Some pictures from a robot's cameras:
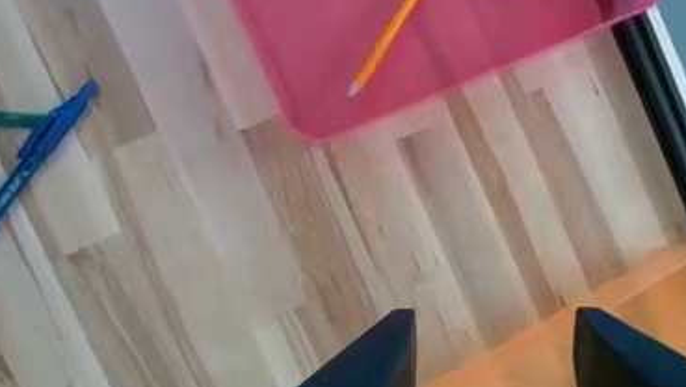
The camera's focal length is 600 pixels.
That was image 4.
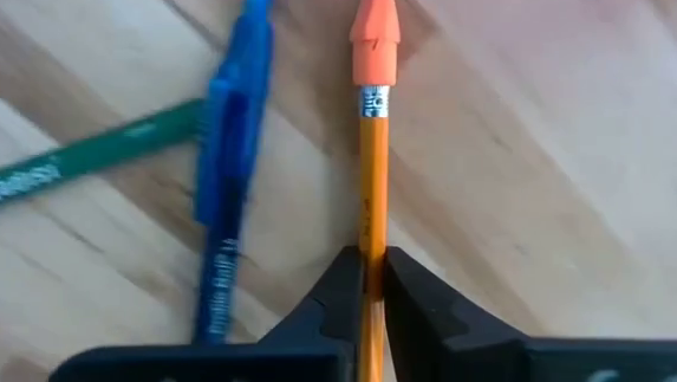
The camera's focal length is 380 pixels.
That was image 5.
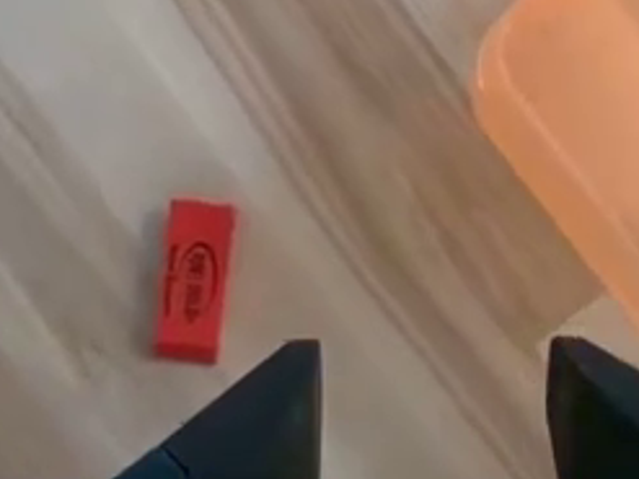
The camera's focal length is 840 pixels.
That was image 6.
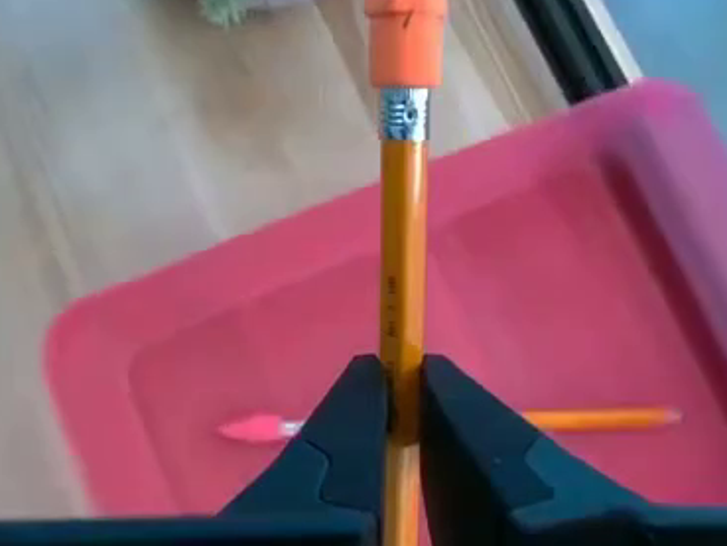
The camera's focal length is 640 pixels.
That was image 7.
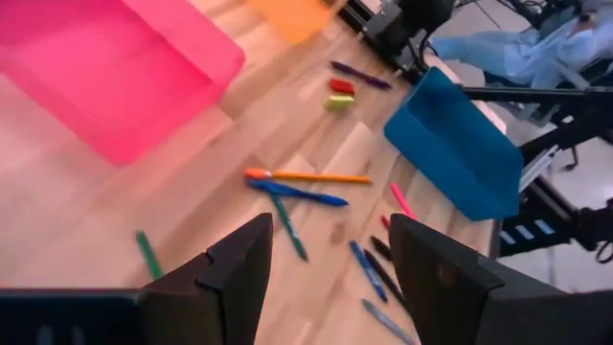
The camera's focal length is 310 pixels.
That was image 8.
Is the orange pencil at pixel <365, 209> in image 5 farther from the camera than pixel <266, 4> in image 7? No
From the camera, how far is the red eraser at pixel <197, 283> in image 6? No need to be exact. 10 inches
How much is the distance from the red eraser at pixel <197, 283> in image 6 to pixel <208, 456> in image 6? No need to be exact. 7 inches
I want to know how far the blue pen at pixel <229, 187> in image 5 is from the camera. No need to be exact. 4 inches
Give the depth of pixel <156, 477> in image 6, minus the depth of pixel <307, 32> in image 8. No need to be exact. -19 inches
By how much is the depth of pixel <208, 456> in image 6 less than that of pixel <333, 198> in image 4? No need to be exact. 13 inches
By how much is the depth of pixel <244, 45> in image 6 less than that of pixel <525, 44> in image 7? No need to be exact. 2 inches
